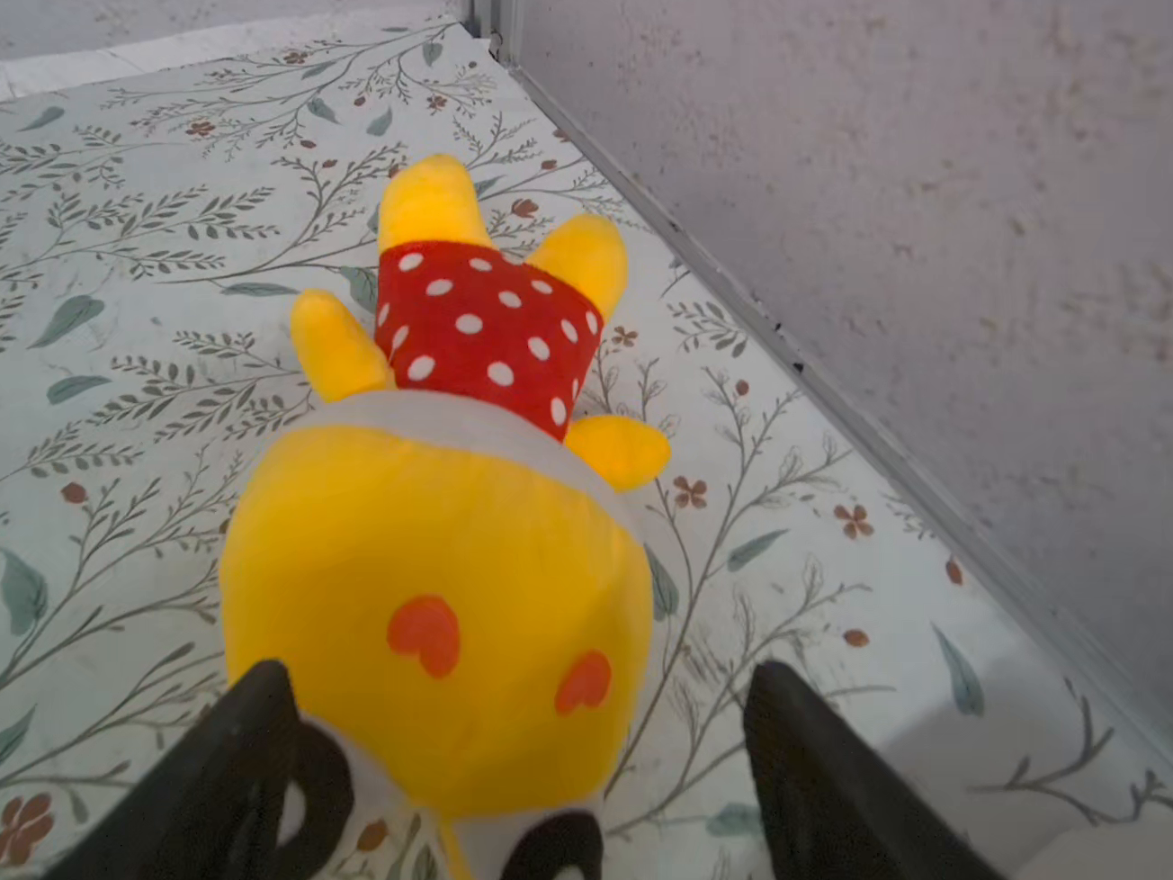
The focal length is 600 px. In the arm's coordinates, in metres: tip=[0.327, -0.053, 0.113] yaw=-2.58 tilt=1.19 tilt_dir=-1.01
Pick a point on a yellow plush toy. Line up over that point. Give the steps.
Yellow plush toy: pixel (411, 541)
Going straight down, the gripper lands at: (515, 806)
Error right in the picture ≈ -0.025 m
Error up in the picture ≈ 0.035 m
Picture right, in the arm's axes = (cos(yaw), sin(yaw)) = (cos(-2.58), sin(-2.58)) = (-0.846, -0.533)
Picture up, in the arm's axes = (-sin(yaw), cos(yaw)) = (0.533, -0.846)
Move = error right · picture right + error up · picture up = -0.025 · (-0.846, -0.533) + 0.035 · (0.533, -0.846) = (0.040, -0.016) m
Target = tip + move = (0.327, -0.053) + (0.040, -0.016) = (0.367, -0.069) m
Length of the move = √(0.040² + (-0.016)²) = 0.043 m
Already lined up (within 0.02 m)? 0.043 ≥ 0.02, so no
